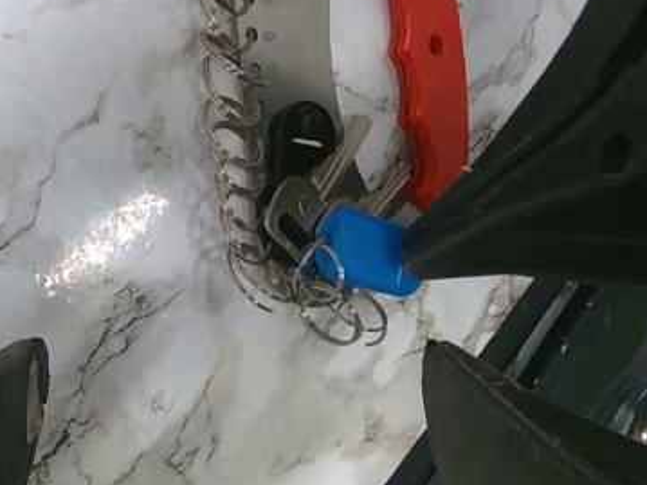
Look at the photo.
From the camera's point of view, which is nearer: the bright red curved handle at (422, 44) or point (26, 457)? Point (26, 457)
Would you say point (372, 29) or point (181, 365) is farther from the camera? Point (372, 29)
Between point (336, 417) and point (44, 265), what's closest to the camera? Point (44, 265)
